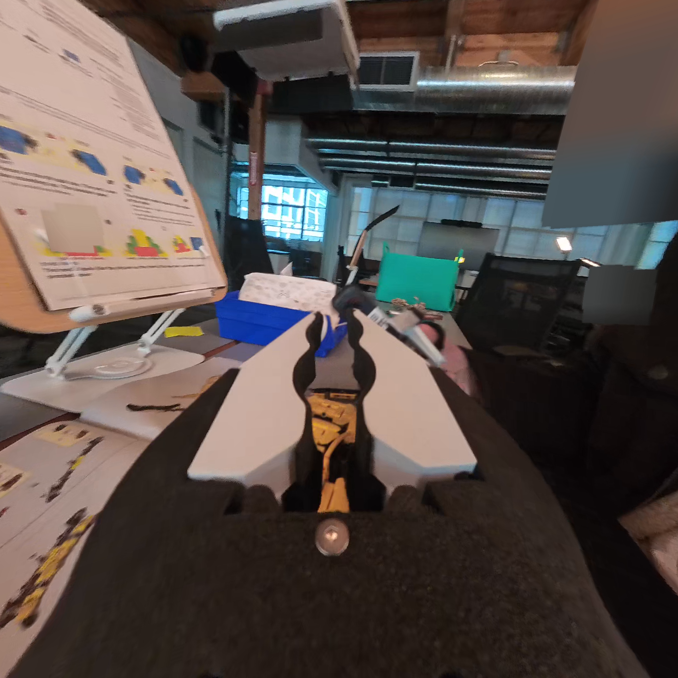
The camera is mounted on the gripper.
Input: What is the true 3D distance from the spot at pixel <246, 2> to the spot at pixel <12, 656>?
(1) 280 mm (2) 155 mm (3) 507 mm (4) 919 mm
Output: (4)
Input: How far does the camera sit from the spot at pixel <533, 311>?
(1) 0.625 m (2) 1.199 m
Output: (2)
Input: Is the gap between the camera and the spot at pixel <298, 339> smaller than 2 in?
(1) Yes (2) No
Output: (2)
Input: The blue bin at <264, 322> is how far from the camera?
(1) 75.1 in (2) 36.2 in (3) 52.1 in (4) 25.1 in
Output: (4)
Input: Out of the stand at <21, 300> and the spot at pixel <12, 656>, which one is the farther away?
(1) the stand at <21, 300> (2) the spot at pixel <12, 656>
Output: (1)
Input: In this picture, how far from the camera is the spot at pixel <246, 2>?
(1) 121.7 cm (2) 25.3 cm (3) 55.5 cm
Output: (3)
